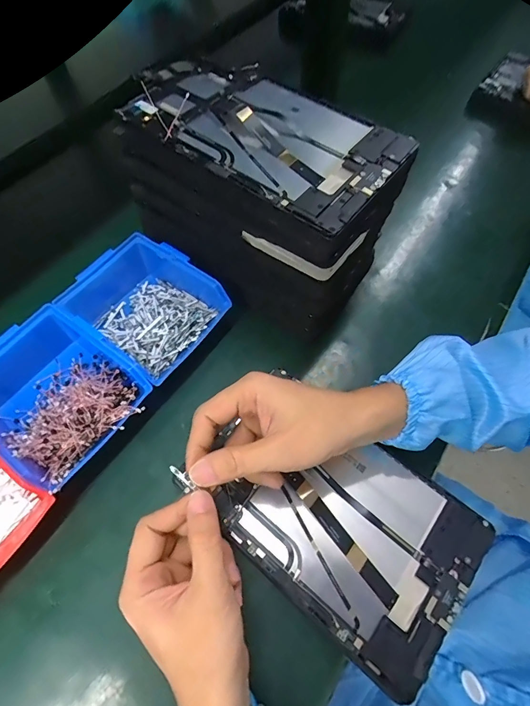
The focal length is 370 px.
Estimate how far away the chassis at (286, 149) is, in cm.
34.0
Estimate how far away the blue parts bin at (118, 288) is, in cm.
40.6
